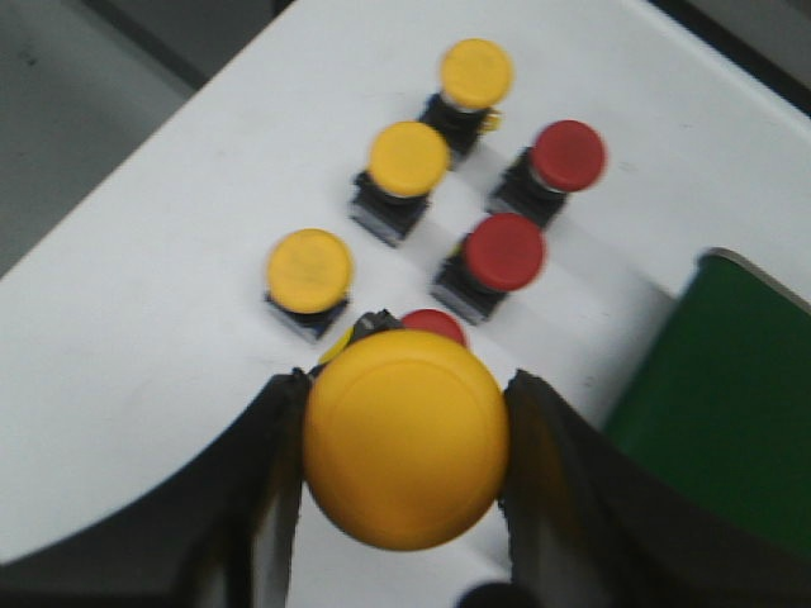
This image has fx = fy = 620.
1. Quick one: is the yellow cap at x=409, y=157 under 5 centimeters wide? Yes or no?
Yes
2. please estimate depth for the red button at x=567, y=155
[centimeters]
The depth is 30 centimeters.
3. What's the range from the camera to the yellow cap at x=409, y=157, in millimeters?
That's 288 millimeters.
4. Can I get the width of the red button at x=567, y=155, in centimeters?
3 centimeters, roughly.
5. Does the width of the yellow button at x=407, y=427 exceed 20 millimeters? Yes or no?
Yes
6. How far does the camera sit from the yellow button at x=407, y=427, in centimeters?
About 11 centimeters from the camera.
